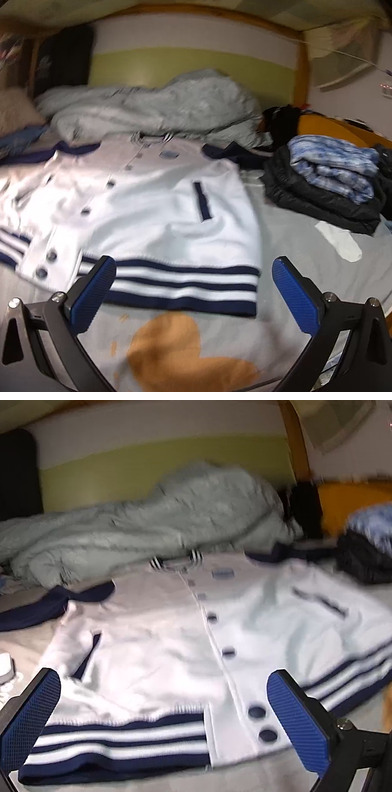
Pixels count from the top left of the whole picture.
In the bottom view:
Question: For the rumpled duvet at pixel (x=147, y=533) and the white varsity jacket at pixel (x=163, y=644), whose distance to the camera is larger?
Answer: The farther one is the rumpled duvet.

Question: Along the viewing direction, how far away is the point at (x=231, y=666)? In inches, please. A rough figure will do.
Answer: Depth: 11 in.

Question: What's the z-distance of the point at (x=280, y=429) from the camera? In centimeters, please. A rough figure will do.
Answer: The depth is 118 cm.

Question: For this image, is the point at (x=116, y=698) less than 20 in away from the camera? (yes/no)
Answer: Yes.

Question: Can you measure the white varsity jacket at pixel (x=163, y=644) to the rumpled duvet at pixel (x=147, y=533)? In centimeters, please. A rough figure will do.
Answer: Looks like 57 cm.

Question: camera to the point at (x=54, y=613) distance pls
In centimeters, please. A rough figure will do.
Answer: The point at (x=54, y=613) sits about 49 cm away.

